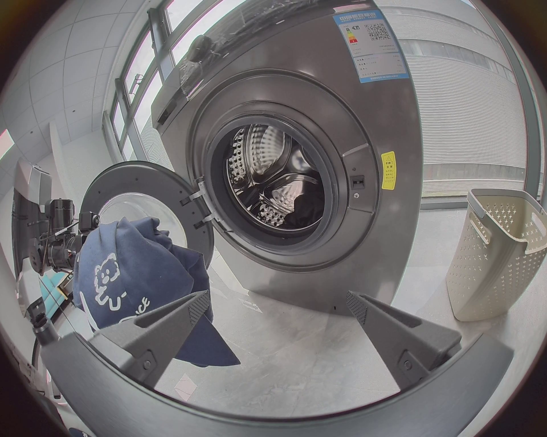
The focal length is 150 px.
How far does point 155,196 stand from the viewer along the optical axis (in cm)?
33.2

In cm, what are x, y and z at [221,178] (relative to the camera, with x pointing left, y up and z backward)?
(14.6, 10.9, -39.0)

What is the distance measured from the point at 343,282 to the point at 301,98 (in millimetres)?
391

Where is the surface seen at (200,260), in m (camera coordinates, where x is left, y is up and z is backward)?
(0.114, -0.067, -0.211)

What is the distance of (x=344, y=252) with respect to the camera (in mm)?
288

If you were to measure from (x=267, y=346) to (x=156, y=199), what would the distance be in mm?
584

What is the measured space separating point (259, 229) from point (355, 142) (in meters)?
0.343

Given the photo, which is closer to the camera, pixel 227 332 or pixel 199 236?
pixel 199 236

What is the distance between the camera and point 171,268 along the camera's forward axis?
0.158 metres

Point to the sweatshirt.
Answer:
(131,273)

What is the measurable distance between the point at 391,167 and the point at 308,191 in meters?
0.347

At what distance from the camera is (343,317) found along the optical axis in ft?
1.377

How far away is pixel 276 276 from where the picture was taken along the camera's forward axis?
0.457 meters

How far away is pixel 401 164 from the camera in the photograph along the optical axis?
0.519 feet

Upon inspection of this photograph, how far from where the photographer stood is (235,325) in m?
0.518

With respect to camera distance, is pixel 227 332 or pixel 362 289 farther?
pixel 227 332

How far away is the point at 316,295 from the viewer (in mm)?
413

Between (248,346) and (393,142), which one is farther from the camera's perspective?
(248,346)

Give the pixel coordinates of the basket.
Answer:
[501,256]
